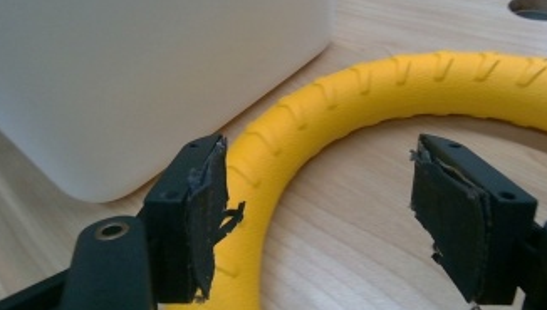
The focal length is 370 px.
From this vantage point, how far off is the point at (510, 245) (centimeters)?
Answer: 7.1
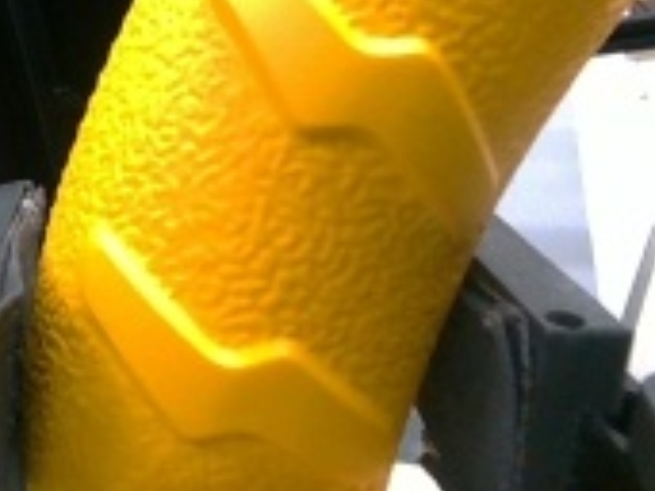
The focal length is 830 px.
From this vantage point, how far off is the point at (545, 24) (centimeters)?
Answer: 7.0
